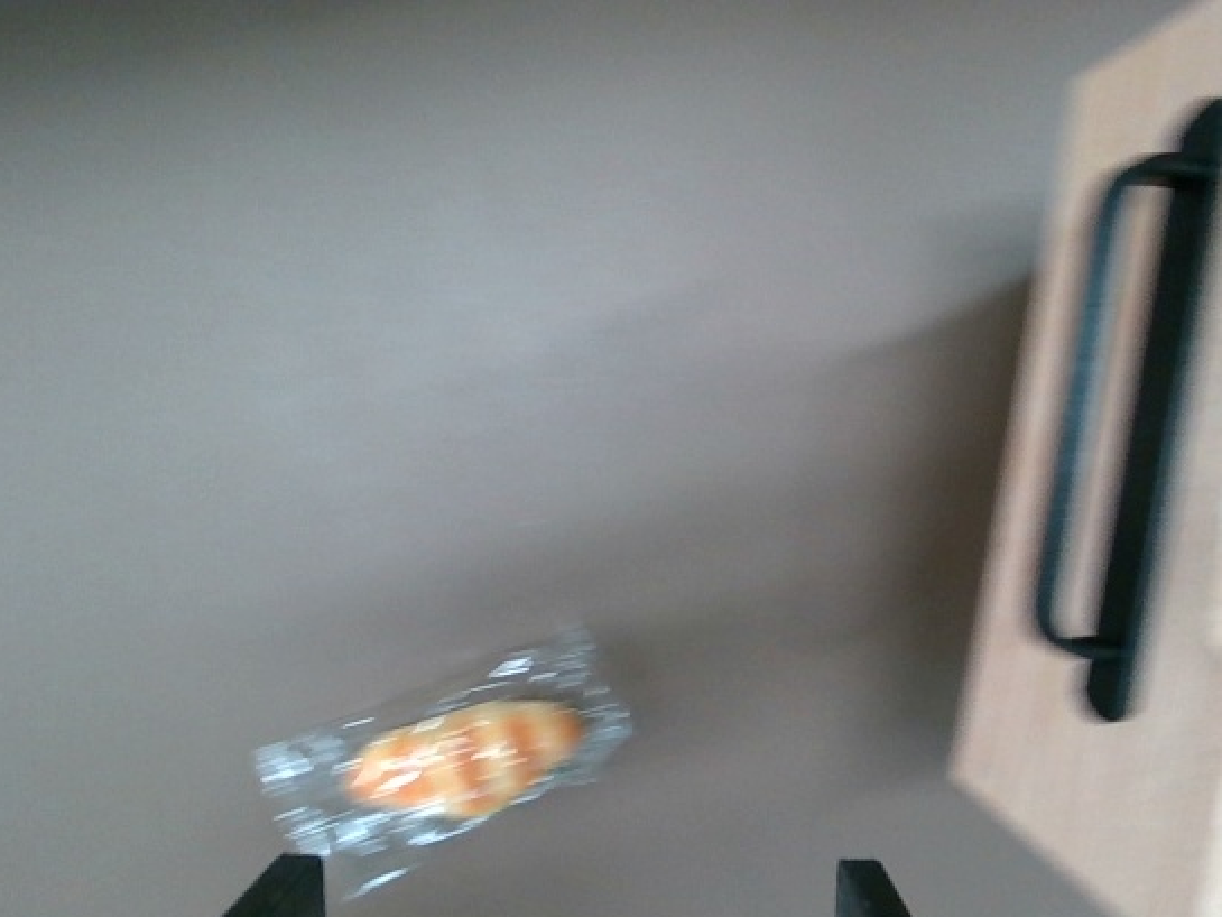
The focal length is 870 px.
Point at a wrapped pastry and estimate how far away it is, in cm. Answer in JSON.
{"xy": [454, 756], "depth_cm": 48.6}
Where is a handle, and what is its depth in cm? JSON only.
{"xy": [1137, 402], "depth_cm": 31.4}
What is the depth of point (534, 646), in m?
0.516
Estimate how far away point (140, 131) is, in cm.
45.6
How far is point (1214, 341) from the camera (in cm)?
29.0
